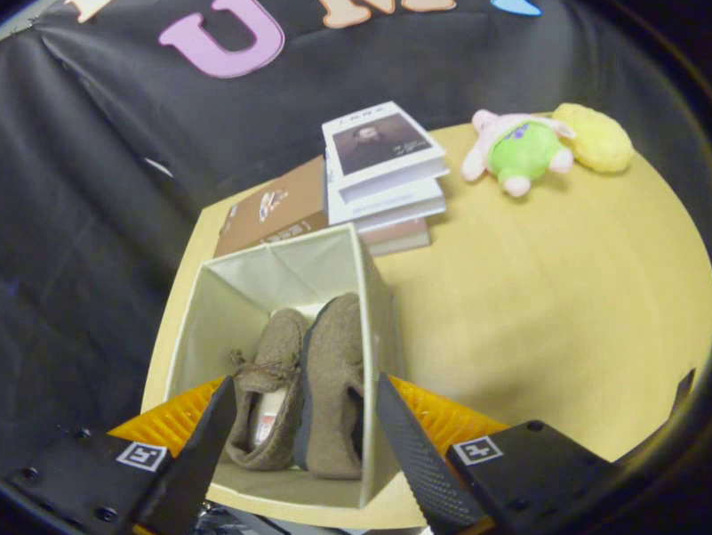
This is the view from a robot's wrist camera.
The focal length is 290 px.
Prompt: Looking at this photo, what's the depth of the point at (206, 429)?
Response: Looks like 0.083 m.

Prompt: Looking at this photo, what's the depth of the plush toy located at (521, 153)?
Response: Looks like 0.374 m.

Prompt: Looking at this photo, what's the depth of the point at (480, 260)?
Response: Looks like 0.396 m.

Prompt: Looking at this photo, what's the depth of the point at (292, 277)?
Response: Looks like 0.343 m.

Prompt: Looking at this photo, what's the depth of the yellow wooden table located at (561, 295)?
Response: Looks like 0.319 m.

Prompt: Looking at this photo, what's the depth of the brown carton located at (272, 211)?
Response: Looks like 0.521 m.

